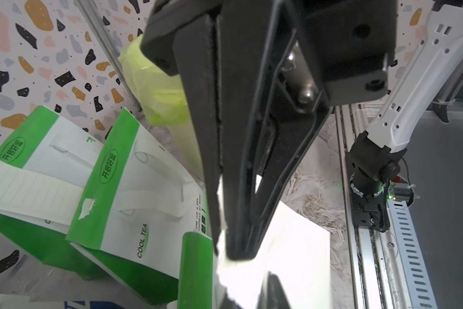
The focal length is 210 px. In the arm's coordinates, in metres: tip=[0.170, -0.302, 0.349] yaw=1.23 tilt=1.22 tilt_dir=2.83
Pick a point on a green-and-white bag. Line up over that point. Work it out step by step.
Green-and-white bag: pixel (121, 227)
Spot straight below the gripper: (257, 285)
Error right in the picture ≈ -0.170 m
Error up in the picture ≈ 0.094 m
Picture right, in the arm's axes = (cos(yaw), sin(yaw)) = (cos(1.23), sin(1.23)) = (0.334, 0.942)
Picture up, in the arm's axes = (-sin(yaw), cos(yaw)) = (-0.942, 0.334)
Move = error right * picture right + error up * picture up = -0.170 * (0.334, 0.942) + 0.094 * (-0.942, 0.334) = (-0.145, -0.129) m
New position = tip + move = (0.170, -0.302) + (-0.145, -0.129) = (0.025, -0.431) m
Distance to move = sqrt((-0.145)^2 + (-0.129)^2) = 0.194 m
Lined up before the move (within 0.02 m)? 0.194 >= 0.02, so no
